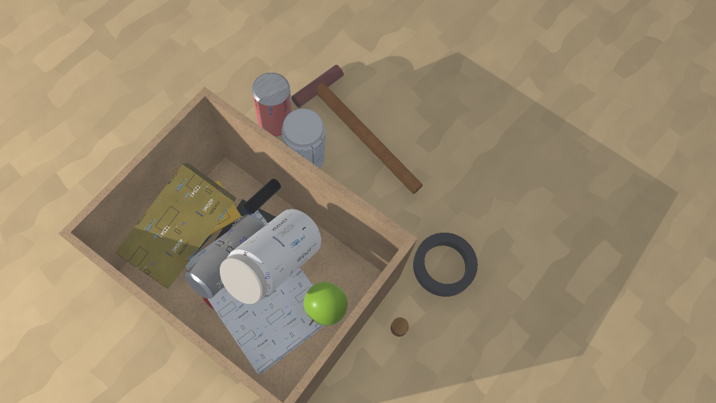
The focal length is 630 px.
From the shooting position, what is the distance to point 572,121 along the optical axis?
4.072 ft

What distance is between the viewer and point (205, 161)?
3.651ft

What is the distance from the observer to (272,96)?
1.086 metres

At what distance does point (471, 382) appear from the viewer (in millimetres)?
1050

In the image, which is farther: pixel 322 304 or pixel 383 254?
pixel 383 254

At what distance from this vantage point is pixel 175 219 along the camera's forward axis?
3.053 feet

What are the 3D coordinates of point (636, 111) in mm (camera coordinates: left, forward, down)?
(-552, 1258, -178)

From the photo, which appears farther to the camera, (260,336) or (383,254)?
(383,254)

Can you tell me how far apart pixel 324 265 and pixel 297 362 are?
0.170 m

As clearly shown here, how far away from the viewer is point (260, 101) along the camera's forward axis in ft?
3.555

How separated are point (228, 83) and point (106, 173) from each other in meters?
0.284

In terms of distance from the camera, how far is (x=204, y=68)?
1.239m

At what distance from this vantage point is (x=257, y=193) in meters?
1.013

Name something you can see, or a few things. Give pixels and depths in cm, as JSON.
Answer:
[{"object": "cylinder", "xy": [262, 196], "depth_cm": 101.2}, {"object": "can", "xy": [211, 261], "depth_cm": 91.1}, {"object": "box", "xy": [176, 225], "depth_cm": 93.2}, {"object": "jar", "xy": [305, 134], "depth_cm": 105.9}]

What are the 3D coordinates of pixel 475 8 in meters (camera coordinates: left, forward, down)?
(-0.247, 1.328, -0.404)

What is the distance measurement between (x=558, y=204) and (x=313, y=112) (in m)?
0.485

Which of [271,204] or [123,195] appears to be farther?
[271,204]

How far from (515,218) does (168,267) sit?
0.614 meters
